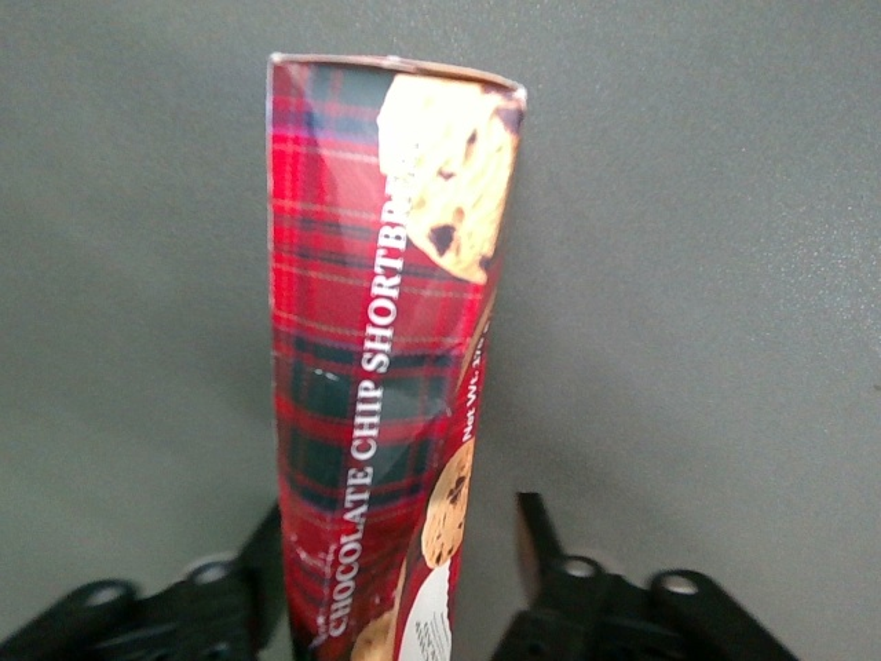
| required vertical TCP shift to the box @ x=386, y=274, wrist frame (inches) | up by 2.9 |
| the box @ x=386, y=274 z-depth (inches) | 3.1 |
